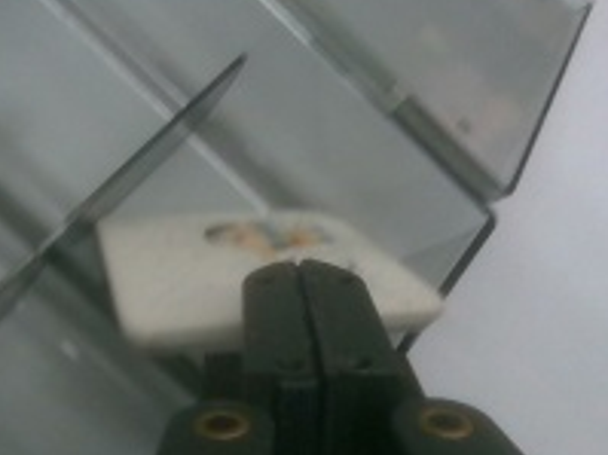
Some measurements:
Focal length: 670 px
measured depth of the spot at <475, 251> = 0.192 m
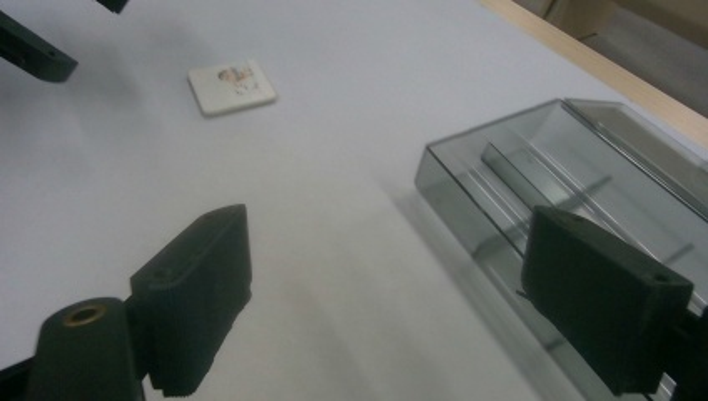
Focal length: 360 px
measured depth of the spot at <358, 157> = 0.267 m
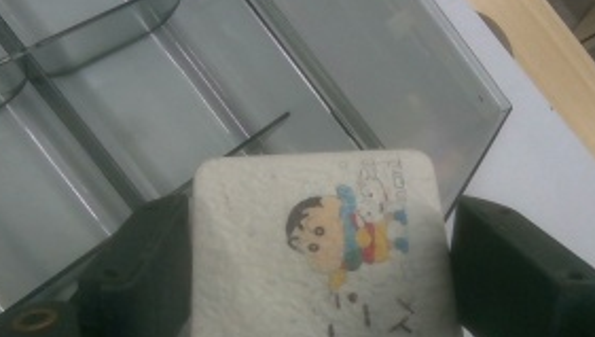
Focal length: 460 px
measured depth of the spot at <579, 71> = 0.316 m
